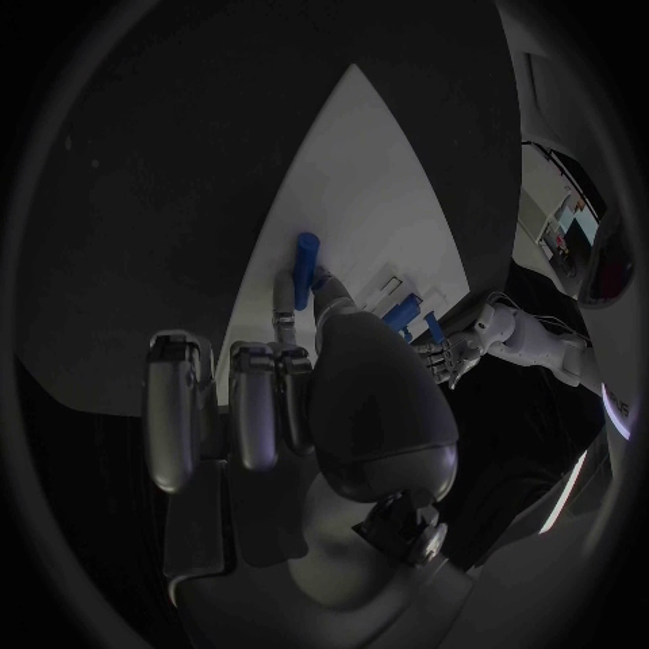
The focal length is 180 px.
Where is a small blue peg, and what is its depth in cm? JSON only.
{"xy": [306, 252], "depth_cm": 10.8}
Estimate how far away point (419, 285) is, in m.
0.206
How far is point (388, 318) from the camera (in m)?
0.194
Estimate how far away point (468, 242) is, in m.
0.175
